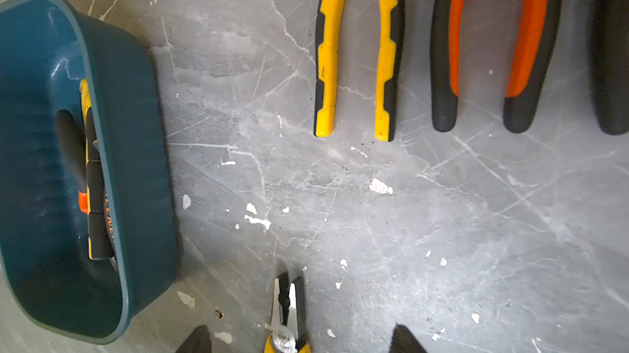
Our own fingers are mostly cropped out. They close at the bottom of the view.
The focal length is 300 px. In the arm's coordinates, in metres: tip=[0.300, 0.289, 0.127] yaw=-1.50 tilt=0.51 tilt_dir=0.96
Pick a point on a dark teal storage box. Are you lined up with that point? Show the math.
Dark teal storage box: pixel (141, 163)
Spot straight below the gripper: (367, 227)
Gap right in the picture ≈ -0.166 m
Gap up in the picture ≈ 0.035 m
Picture right, in the arm's axes = (cos(yaw), sin(yaw)) = (cos(-1.50), sin(-1.50)) = (0.071, -0.997)
Picture up, in the arm's axes = (-sin(yaw), cos(yaw)) = (0.997, 0.071)
Move = gap right × picture right + gap up × picture up = -0.166 × (0.071, -0.997) + 0.035 × (0.997, 0.071) = (0.023, 0.168) m
Target = tip + move = (0.300, 0.289) + (0.023, 0.168) = (0.323, 0.457) m
Distance to move = √(0.023² + 0.168²) = 0.170 m
Lined up (within 0.02 m)? 0.170 ≥ 0.02, so no
